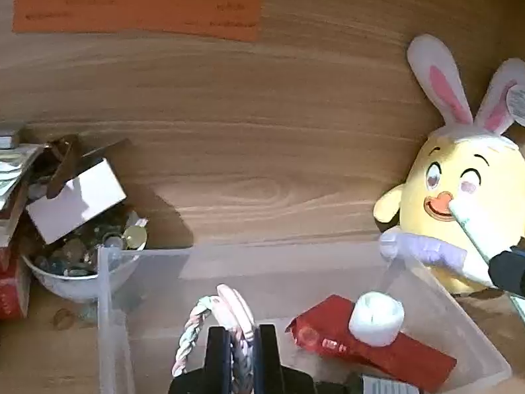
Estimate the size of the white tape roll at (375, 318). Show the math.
True size ≈ 4.0 cm
Opposite edges: (364, 343), (388, 295)
Size in pixels = √((388 - 364)² + (343 - 295)²) = 54 px
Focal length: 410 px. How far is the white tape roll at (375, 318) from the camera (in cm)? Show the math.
Distance = focal length × true size / size in pixels = 410 × 4.0 / 54 = 30.4 cm
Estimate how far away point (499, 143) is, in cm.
35.0
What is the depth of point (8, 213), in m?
0.247
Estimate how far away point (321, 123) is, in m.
0.400
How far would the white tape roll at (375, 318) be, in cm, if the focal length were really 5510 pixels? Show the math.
Distance = focal length × true size / size in pixels = 5510 × 4.0 / 54 = 408.1 cm
